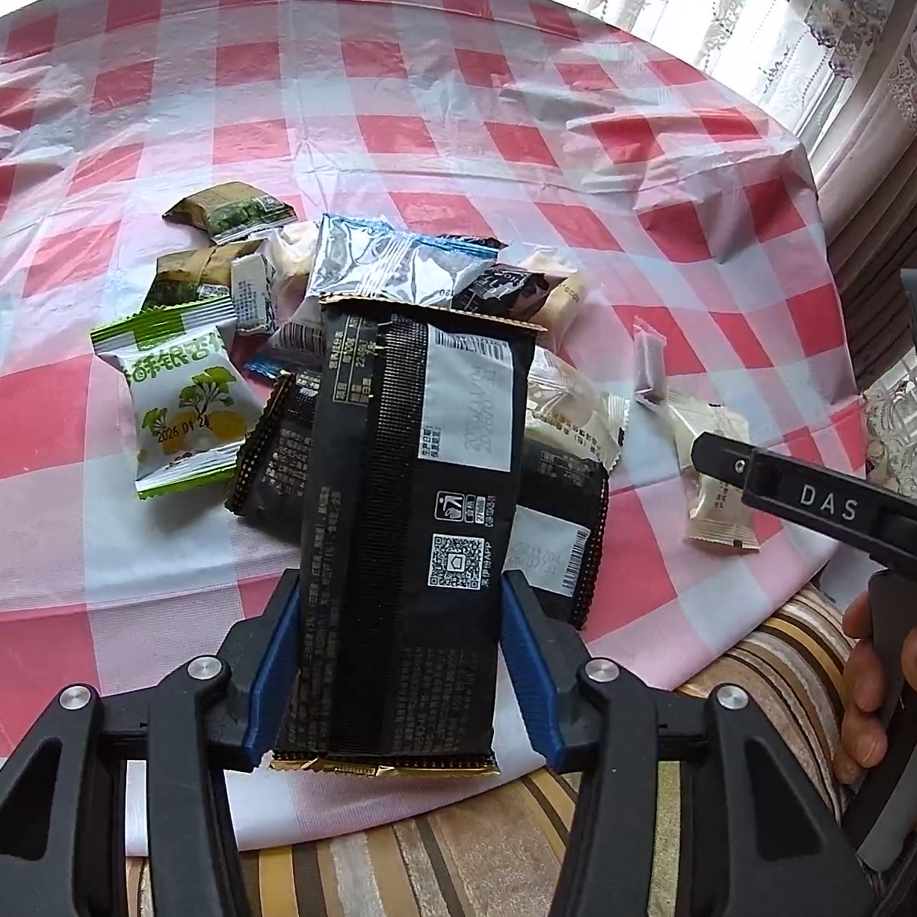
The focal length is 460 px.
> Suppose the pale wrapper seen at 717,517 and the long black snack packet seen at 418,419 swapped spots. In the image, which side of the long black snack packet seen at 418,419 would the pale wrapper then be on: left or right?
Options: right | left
left
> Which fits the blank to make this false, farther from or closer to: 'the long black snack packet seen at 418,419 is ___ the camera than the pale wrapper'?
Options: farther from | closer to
farther from
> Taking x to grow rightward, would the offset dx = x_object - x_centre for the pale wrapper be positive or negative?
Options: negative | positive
positive
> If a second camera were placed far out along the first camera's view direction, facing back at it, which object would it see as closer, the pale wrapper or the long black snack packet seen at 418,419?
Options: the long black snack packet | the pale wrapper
the pale wrapper
